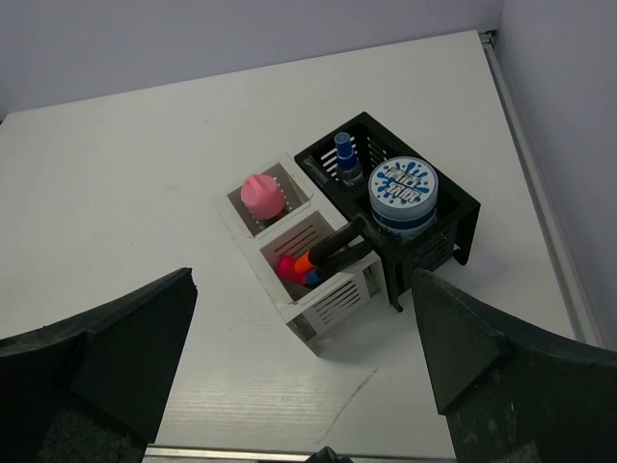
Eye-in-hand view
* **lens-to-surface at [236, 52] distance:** 769 millimeters
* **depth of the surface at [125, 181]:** 691 millimeters
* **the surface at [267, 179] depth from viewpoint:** 412 millimeters
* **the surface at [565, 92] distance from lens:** 471 millimeters
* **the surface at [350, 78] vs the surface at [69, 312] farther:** The surface at [350, 78]
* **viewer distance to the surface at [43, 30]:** 741 millimeters
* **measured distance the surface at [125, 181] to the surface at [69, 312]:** 248 millimeters
